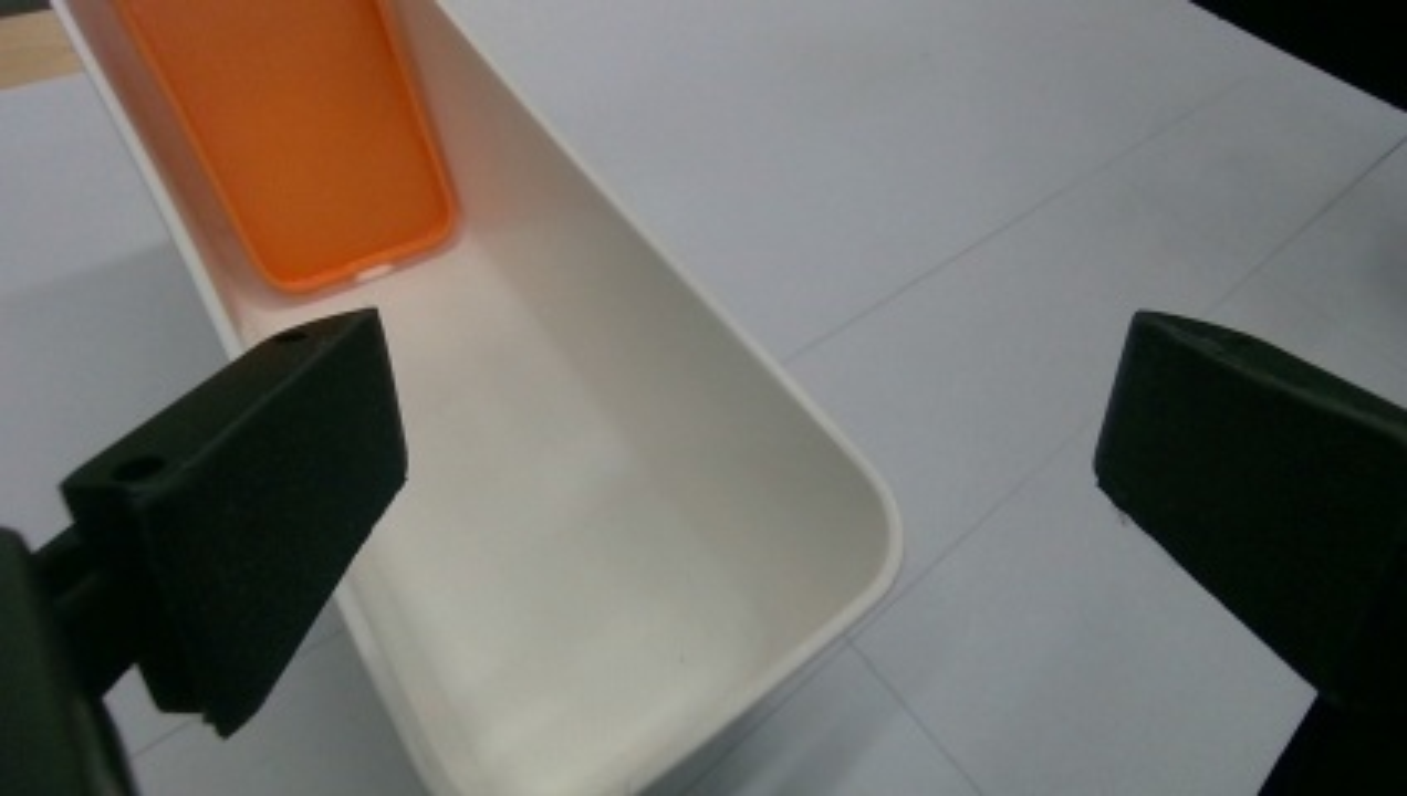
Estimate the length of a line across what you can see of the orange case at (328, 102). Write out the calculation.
Actual size ≈ 7.4 cm
Edges: (196, 154), (407, 72)
Size in pixels = √((407 − 196)² + (154 − 72)²) = 226 px
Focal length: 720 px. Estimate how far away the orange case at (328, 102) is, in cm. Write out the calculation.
Depth = focal length × actual size / size in pixels = 720 × 7.4 / 226 = 23.6 cm
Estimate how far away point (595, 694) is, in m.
0.20
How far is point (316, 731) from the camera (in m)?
0.19
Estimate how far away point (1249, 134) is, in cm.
43.5
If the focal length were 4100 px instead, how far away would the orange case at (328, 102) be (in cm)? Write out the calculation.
Depth = focal length × actual size / size in pixels = 4100 × 7.4 / 226 = 134.2 cm
